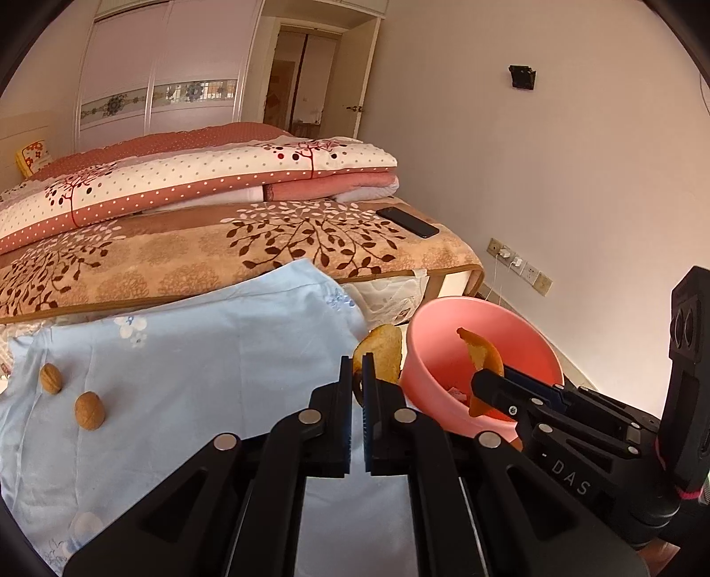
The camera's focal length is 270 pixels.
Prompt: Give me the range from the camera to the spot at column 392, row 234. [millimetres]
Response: Somewhere near 589 millimeters.

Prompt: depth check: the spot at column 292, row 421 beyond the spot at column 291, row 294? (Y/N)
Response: N

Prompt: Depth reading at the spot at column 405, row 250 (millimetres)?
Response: That's 551 millimeters.

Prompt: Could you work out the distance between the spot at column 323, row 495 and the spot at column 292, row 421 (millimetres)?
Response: Straight line: 157 millimeters.

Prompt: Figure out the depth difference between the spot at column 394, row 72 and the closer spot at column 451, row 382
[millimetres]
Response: Something like 1301 millimeters.

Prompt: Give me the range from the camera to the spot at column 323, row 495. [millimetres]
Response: I'd estimate 173 millimeters.

